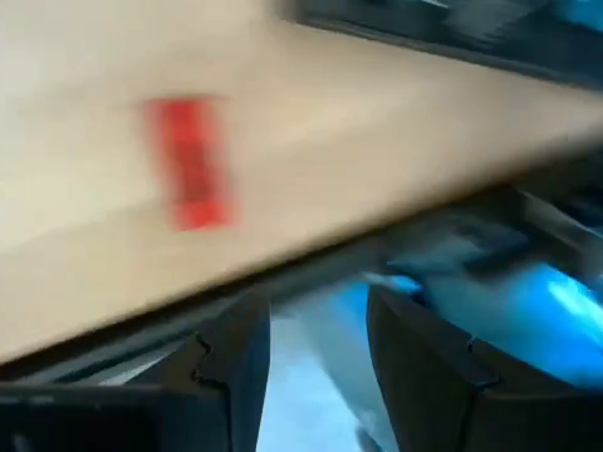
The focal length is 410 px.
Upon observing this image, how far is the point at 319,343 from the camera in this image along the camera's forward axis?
21.7 centimetres

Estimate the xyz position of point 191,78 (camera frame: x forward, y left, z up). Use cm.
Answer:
(14.2, 3.9, 5.2)

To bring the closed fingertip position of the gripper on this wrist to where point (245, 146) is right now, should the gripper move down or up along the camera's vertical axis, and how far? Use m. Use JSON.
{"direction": "up", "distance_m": 0.052}

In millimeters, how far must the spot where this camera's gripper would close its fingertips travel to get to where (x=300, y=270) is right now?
82

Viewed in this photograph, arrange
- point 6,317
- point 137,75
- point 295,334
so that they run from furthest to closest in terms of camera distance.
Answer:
point 295,334 → point 6,317 → point 137,75

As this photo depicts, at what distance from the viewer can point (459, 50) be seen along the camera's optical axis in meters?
0.163

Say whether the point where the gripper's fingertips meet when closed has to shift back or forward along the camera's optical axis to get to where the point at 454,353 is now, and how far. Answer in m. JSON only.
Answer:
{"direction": "back", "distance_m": 0.041}

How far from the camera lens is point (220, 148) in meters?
0.157

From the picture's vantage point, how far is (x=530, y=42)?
0.170 metres

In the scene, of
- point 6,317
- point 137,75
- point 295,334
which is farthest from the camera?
point 295,334

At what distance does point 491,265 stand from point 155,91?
0.511ft

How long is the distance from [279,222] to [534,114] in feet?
0.428

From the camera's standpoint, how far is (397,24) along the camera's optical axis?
5.92 inches

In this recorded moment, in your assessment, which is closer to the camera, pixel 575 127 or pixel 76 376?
pixel 76 376

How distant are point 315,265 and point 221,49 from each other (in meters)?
0.102

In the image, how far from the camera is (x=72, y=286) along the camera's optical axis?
0.162m

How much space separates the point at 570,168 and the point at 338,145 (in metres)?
0.110

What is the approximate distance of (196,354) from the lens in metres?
0.064

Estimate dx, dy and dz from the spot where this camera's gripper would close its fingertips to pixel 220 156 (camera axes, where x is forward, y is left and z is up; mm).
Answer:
(48, 33, 48)

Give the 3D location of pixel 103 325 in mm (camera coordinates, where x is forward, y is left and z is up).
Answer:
(175, 89, -45)

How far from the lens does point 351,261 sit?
0.198 metres

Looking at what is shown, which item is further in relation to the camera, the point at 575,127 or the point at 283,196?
the point at 575,127

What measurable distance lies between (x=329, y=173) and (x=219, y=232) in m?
0.054

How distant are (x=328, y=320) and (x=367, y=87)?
0.376 ft

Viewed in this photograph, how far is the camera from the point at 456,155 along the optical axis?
0.195 meters

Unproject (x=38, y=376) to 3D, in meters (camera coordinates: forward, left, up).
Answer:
(0.171, 0.118, -0.067)

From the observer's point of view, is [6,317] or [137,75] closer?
[137,75]
